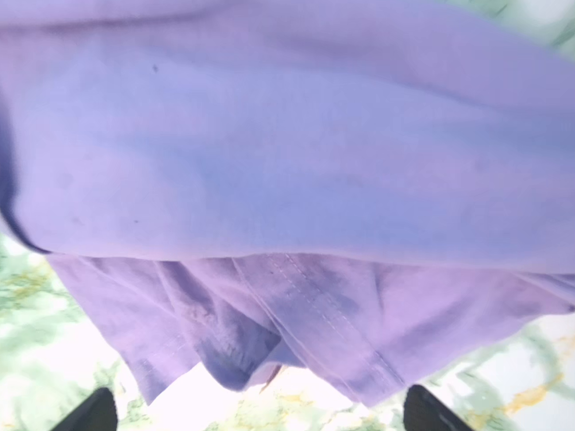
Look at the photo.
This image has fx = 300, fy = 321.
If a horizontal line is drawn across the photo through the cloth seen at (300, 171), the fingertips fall below it.
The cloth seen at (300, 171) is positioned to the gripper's right.
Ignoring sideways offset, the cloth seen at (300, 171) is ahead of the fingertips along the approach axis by 5.1 centimetres.
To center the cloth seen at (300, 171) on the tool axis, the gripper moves 1.9 centimetres to the right and 5.5 centimetres up.
